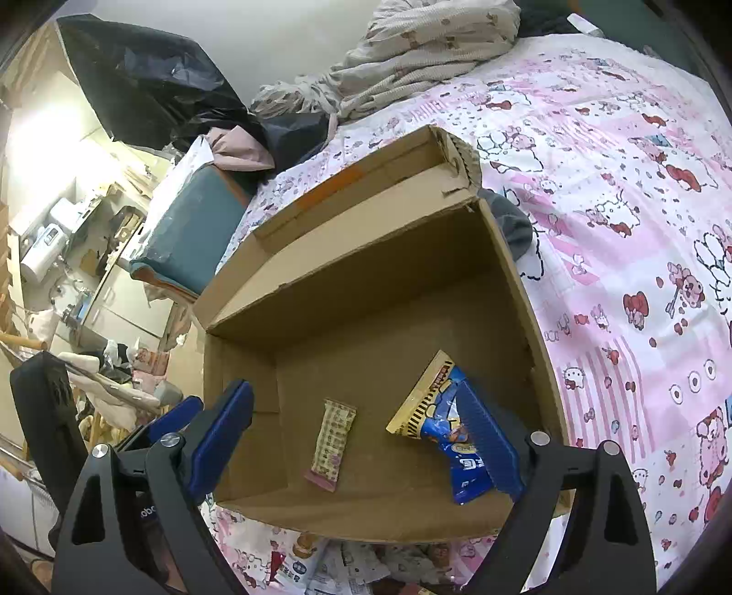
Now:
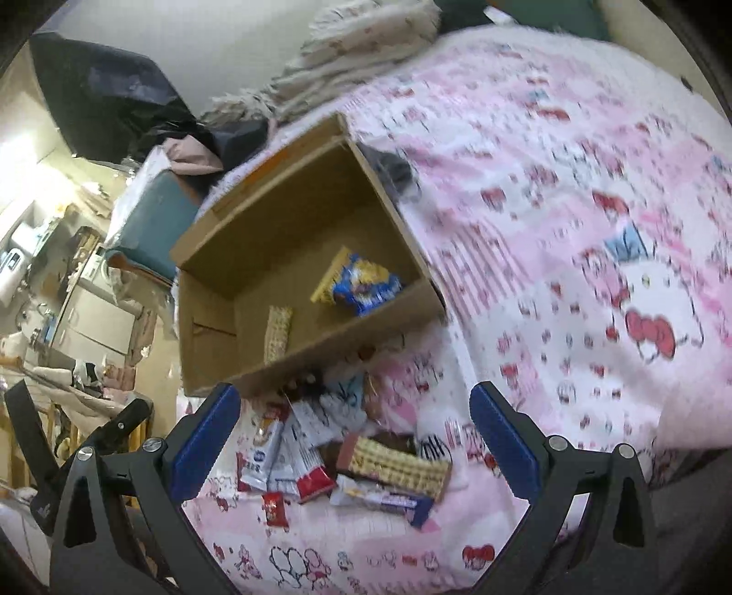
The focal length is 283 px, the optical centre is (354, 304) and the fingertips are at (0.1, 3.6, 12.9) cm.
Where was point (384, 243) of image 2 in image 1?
[495, 352]
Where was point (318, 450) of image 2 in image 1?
[370, 585]
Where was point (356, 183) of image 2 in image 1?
[472, 254]
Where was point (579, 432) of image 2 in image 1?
out of view
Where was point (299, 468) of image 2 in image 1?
out of view
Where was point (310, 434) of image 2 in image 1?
[364, 569]
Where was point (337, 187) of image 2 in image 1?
[441, 252]
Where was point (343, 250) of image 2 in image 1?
[439, 358]
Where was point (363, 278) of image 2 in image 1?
[468, 423]
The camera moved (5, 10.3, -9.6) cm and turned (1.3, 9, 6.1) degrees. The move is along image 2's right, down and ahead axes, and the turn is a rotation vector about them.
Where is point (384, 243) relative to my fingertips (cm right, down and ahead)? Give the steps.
Same point in image 1: (495, 352)
Lens distortion: large, but it mostly cancels out here
With the camera's turn undone = (495, 352) rotated by (-1.3, -9, -6.1) degrees = (448, 343)
Disparity in y = 343 - 243 = 100 px
Pixels from centre = 343 - 304 = 39 px
Depth = (focal length × move down - pixels from centre × move ahead) / disparity = (283 × 10.3 - 39 × (-9.6)) / 100 = (2914.9 - (-374.4)) / 100 = 3289.3 / 100 = 32.9 cm
Right of the camera ≈ 3.6 cm
Down from the camera ≈ -7.3 cm
Offset = (right, down, depth) - fingertips = (3.6, -7.3, 32.9) - (0.1, 3.6, 12.9) = (3.5, -10.9, 20.0) cm
Between the fingers? no
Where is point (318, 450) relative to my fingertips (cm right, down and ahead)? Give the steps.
Same point in image 1: (370, 585)
Lens distortion: too large to triangulate
Depth by eye ≈ 24.6 cm
Right of the camera ≈ -3.5 cm
Down from the camera ≈ 14.1 cm
Offset = (right, down, depth) - fingertips = (-3.5, 14.1, 24.6) - (0.1, 3.6, 12.9) = (-3.6, 10.5, 11.7) cm
Between the fingers? no
